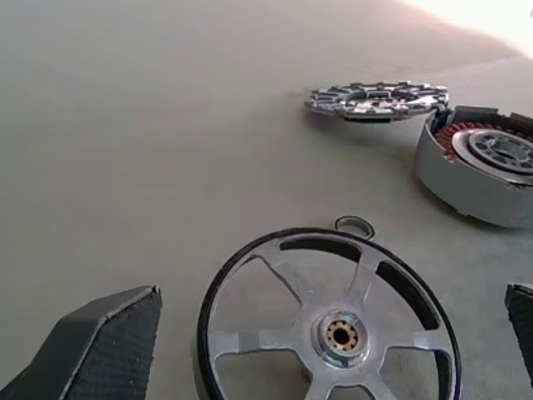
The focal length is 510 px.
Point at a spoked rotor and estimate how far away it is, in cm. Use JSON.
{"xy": [326, 377], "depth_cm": 13.2}
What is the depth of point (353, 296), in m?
0.146
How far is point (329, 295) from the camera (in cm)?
14.4
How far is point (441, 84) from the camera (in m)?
0.379
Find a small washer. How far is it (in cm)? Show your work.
Location: (351, 222)
Edges: (336, 220), (375, 230)
Span in pixels = √((375 - 336)² + (230 - 220)²) = 40 px
True span ≈ 1.8 cm
Distance = focal length · true span / span in pixels = 510 · 1.8 / 40 = 22.9 cm
